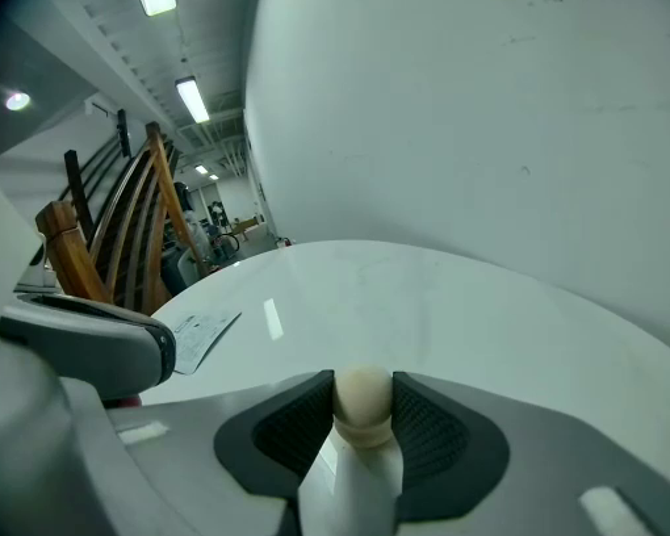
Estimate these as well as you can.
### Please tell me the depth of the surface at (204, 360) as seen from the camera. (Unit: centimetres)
Approx. 19.4 centimetres

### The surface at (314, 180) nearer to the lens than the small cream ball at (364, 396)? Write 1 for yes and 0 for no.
0

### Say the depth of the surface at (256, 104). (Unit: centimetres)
Approx. 135.8 centimetres

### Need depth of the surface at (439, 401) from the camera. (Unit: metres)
Approx. 0.061 metres

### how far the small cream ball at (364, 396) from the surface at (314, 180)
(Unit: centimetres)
Approx. 75.6 centimetres

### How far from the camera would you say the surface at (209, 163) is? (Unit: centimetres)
Approx. 359.1 centimetres

